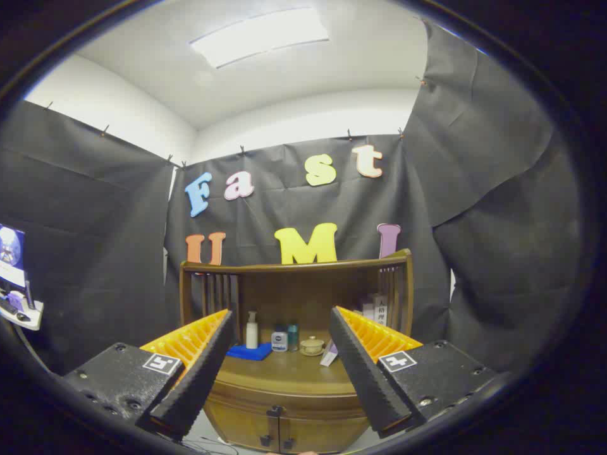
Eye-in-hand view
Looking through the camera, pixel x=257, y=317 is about 0.725 m away.
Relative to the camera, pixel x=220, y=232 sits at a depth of 1.252 m.
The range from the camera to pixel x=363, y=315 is 0.516 m.
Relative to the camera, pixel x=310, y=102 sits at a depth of 1.901 m.
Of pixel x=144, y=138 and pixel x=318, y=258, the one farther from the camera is pixel x=144, y=138.
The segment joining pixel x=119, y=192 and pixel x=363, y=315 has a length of 1.587 m.
